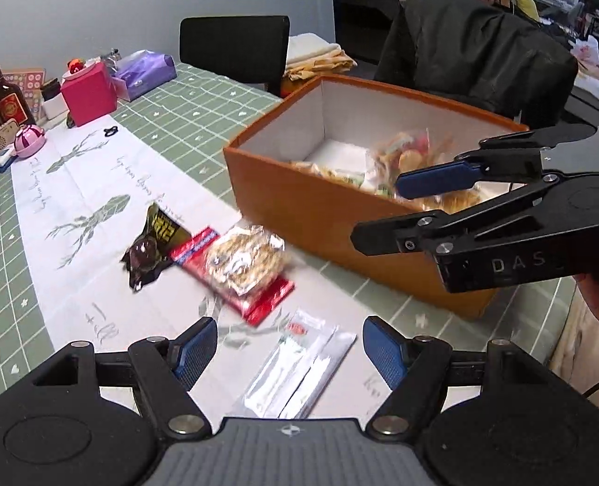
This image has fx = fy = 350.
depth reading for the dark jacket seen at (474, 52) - 0.623 m
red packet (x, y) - (263, 305)
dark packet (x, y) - (153, 242)
